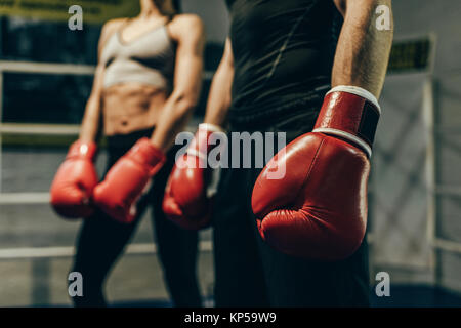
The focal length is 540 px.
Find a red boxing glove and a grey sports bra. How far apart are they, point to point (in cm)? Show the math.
Red boxing glove: pixel (322, 180), depth ≈ 98.7 cm
Grey sports bra: pixel (140, 59), depth ≈ 166.3 cm
Gap in the image plane ≈ 56.9 cm
Depth gap = 166.3 − 98.7 = 67.6 cm
Total distance = √(gap in the image plane² + depth gap²) = √(56.9² + 67.6²) = 88.4 cm
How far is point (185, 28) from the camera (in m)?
1.658
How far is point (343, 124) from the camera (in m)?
1.003
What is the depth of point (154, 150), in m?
1.535
